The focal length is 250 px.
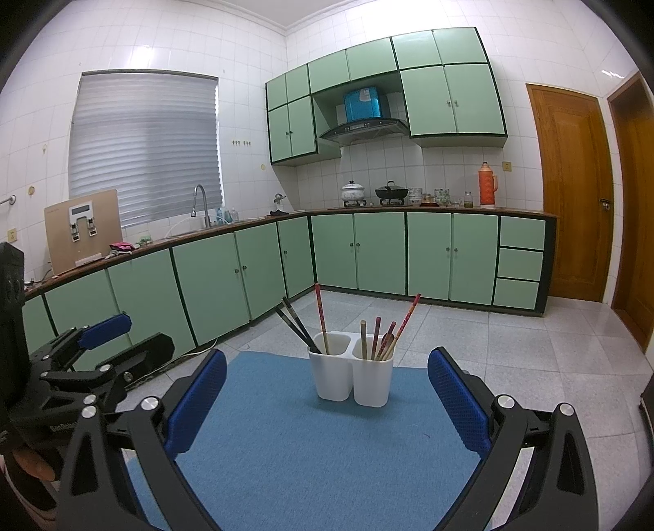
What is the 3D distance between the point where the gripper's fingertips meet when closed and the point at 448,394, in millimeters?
65

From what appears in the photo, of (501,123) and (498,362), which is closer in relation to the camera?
(498,362)

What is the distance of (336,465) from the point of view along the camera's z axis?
11.95 inches

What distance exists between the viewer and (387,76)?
158.3 cm

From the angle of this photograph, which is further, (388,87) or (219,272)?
(388,87)

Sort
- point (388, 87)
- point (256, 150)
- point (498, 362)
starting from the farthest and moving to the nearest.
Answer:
point (256, 150) > point (388, 87) > point (498, 362)

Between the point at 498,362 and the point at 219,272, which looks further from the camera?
the point at 219,272

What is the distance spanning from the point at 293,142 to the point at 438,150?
142.3 cm

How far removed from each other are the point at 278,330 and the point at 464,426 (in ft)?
5.847

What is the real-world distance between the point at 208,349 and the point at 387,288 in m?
1.495

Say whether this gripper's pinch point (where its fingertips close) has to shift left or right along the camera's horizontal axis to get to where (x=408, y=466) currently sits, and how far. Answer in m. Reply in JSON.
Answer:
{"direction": "right", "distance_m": 0.120}

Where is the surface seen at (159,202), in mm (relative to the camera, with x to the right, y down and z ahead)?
(-1308, -588, 1581)

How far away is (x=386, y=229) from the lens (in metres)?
1.943

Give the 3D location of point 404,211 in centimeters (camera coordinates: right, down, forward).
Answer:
(59.3, -50.8, 181.6)

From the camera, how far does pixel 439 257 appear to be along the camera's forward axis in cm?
176.4

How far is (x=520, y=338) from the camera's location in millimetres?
1242

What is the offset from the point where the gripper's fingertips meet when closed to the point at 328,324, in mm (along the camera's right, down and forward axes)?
(10, 299, 1672)

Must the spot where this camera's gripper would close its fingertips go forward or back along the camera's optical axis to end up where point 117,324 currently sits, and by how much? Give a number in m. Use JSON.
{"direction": "forward", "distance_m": 0.032}

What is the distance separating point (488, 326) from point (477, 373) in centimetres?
55.2

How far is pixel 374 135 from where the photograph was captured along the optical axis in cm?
210.1

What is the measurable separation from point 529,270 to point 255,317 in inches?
82.41

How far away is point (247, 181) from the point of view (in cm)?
229.3

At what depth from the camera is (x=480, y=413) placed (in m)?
0.067

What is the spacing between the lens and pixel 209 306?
1.527 meters

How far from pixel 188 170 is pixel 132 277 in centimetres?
112.5

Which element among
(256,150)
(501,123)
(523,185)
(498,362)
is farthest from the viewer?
(256,150)

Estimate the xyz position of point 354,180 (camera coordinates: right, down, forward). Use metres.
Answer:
(0.298, -1.038, 2.519)
